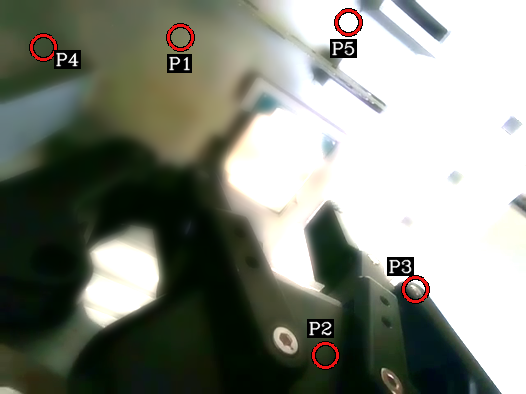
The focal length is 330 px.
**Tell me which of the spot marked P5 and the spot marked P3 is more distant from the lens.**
the spot marked P5

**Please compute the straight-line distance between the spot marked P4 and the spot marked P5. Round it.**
15 centimetres

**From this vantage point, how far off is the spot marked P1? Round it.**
15 centimetres

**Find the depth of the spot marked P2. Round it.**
7 centimetres

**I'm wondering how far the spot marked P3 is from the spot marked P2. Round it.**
5 centimetres

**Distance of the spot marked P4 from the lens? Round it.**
16 centimetres

